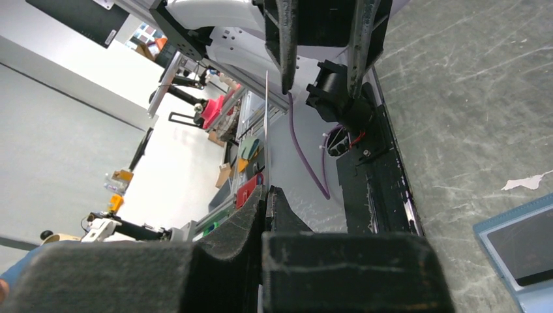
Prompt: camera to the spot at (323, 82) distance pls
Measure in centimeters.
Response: 48.9 centimeters

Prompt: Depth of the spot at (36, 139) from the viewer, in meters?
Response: 2.605 meters

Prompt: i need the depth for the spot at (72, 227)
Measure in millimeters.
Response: 2443 millimeters

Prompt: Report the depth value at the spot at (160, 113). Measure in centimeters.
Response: 310.5 centimeters

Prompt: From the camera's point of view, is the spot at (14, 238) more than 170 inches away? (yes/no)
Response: no

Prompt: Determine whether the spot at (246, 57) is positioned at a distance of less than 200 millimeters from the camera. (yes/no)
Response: no

